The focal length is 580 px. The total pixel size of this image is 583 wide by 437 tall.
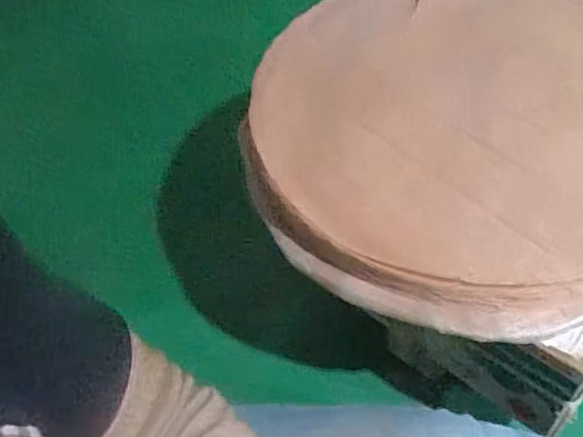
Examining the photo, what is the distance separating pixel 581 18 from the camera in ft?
2.406

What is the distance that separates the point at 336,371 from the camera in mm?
858

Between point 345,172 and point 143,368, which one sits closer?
point 143,368

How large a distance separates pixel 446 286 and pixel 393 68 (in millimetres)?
290

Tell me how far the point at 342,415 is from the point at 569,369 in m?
0.240

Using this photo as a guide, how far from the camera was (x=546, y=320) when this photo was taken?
21.71 inches

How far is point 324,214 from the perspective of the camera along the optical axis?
1.963 ft

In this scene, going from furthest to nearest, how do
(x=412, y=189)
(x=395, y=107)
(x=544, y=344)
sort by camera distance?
(x=395, y=107) → (x=412, y=189) → (x=544, y=344)

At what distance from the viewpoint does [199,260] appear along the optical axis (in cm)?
93.5

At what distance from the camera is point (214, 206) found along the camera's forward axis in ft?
2.916

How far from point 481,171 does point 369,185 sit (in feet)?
0.439

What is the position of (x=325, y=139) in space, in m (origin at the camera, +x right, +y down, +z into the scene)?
(0.039, -0.089, 0.650)

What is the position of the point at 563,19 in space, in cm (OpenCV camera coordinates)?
(36.0, -26.3, 72.6)

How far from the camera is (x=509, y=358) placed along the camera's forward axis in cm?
61.3

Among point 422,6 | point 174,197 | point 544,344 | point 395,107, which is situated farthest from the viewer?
point 174,197

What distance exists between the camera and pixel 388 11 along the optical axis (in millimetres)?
760

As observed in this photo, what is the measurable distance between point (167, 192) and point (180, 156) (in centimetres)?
5.9

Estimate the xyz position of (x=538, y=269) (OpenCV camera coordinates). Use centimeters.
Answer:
(23.9, 4.9, 53.8)

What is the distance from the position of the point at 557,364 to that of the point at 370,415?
0.217m

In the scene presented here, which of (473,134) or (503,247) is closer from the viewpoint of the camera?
(503,247)

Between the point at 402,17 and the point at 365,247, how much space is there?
0.359 metres

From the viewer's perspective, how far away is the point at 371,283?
1.936ft

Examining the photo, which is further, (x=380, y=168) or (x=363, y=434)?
(x=380, y=168)
